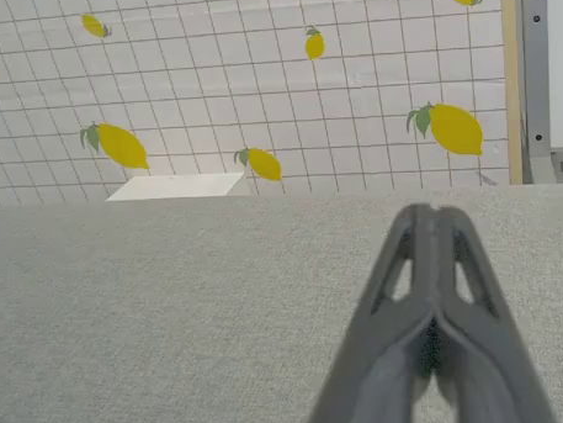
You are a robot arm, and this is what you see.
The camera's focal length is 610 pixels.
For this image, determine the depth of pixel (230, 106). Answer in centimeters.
approx. 101.0 cm
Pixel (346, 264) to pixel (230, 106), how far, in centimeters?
approx. 68.2 cm
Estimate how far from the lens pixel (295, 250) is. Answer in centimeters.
approx. 40.2 cm
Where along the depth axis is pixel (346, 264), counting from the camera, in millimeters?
approx. 369 mm
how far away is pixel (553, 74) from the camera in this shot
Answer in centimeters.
approx. 95.6 cm
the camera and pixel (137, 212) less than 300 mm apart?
no
